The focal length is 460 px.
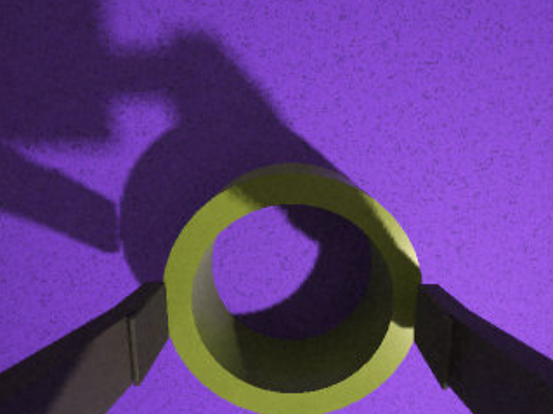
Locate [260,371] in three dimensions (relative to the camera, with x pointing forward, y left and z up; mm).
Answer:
(187, 6, -70)

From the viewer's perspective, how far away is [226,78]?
0.20 m

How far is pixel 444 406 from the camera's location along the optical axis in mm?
226

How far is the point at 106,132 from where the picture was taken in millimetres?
208

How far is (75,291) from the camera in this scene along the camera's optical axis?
8.69 inches

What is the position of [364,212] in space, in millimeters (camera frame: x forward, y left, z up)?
(162, -32, -2)

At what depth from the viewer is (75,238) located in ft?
0.71

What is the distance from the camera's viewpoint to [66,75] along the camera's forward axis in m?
0.20

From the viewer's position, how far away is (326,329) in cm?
22.1

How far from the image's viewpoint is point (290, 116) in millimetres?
205

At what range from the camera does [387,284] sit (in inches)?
7.00
